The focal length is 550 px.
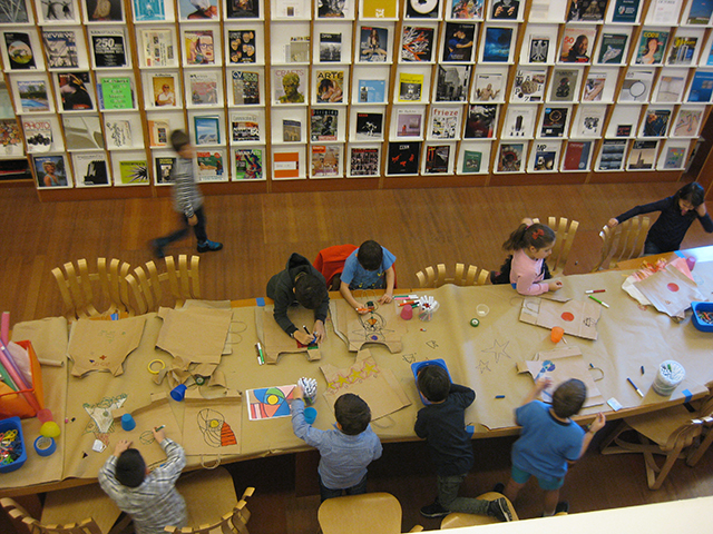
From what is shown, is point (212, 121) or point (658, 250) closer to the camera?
point (658, 250)

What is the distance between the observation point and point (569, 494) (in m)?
3.53

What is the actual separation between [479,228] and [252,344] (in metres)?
3.04

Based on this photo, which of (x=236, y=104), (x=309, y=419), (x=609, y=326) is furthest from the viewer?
(x=236, y=104)

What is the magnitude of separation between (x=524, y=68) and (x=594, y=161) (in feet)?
4.73

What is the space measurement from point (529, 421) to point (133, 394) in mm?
2115

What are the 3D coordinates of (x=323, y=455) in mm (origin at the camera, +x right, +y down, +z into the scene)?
(-165, 947, 2779)

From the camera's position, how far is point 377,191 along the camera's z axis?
593 centimetres

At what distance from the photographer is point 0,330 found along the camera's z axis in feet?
9.53

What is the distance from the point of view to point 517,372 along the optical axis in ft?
10.6

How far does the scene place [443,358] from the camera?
10.8ft

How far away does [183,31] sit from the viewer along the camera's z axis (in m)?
4.89

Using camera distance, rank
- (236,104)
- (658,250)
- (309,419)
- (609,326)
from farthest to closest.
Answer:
(236,104)
(658,250)
(609,326)
(309,419)

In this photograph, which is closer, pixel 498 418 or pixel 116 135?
pixel 498 418

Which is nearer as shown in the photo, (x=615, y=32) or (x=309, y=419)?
(x=309, y=419)

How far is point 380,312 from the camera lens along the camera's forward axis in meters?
3.55

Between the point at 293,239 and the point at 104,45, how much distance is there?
2355mm

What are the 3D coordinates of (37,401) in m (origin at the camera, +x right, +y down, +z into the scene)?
(-1.65, 0.69, 2.87)

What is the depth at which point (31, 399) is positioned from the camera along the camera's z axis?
2.84 meters

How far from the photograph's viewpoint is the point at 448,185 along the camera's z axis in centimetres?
608

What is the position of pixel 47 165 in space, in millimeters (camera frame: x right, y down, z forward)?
(-2956, -975, 5297)

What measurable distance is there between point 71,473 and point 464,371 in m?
2.11

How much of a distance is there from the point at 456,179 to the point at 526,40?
1.52 meters
